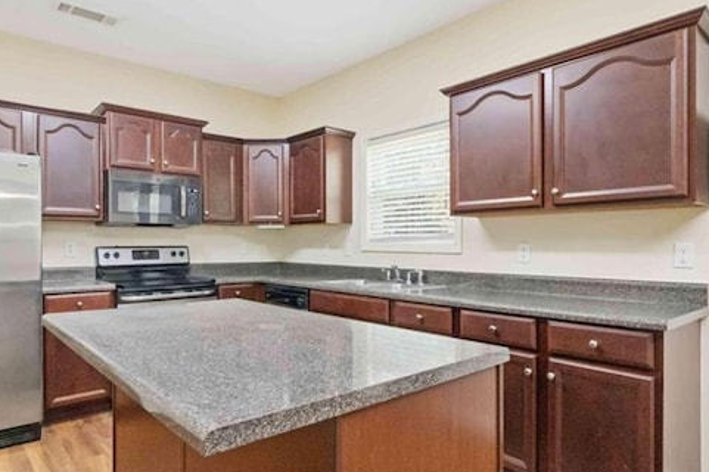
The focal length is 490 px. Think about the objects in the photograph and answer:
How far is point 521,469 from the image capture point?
2364mm

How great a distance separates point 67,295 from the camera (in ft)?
10.5

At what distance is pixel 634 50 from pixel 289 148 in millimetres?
2888

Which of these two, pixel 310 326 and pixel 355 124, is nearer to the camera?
pixel 310 326

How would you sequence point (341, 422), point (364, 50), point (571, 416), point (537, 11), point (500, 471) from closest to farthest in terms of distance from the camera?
1. point (341, 422)
2. point (500, 471)
3. point (571, 416)
4. point (537, 11)
5. point (364, 50)

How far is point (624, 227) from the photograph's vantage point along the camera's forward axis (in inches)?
106

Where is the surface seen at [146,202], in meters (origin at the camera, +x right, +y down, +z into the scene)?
(-1.65, -0.26, 3.82)

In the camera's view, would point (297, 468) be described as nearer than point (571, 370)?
Yes

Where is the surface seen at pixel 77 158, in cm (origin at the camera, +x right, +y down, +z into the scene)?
(-204, -57, 352)

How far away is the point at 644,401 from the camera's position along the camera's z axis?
1990 mm

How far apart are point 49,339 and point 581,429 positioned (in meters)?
3.16

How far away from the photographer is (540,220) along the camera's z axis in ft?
9.97

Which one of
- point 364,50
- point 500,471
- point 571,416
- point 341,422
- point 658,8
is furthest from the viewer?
point 364,50

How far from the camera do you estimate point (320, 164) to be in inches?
166

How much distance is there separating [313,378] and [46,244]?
11.4 ft

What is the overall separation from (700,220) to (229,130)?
3873mm

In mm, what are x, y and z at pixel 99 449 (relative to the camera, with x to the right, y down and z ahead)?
(-1523, 1271, 2776)

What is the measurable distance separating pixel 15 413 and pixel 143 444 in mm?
1783

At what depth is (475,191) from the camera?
294 cm

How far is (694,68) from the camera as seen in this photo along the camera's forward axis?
7.23 feet

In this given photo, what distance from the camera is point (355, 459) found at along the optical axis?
3.27ft

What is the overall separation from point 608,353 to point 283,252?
11.7 feet
